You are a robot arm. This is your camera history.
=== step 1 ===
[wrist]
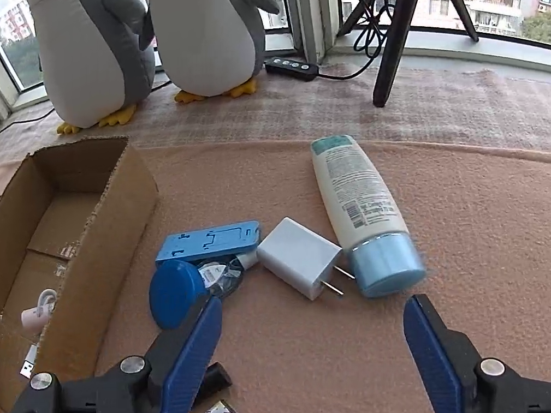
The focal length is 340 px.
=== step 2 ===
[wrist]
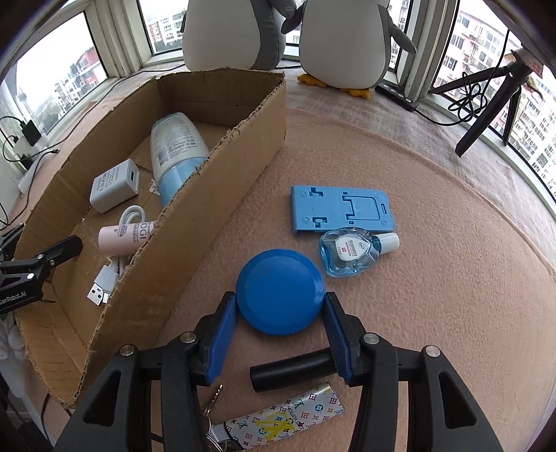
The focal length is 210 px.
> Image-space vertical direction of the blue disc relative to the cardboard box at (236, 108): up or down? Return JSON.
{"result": "down"}
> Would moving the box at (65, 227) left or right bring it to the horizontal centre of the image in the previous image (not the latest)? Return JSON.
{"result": "right"}
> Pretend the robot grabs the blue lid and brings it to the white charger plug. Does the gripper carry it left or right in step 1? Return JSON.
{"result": "left"}
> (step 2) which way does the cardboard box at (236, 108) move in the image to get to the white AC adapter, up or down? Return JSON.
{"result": "down"}
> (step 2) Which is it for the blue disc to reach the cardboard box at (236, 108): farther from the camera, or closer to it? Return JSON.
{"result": "farther"}
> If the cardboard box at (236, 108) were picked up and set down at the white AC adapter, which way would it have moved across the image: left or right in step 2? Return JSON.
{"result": "left"}
